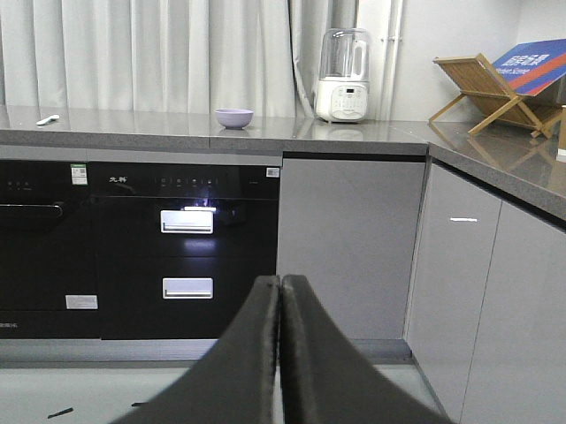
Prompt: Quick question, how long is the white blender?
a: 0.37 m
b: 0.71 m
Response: a

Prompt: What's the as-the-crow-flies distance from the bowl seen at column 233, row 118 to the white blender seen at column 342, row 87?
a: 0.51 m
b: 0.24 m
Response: a

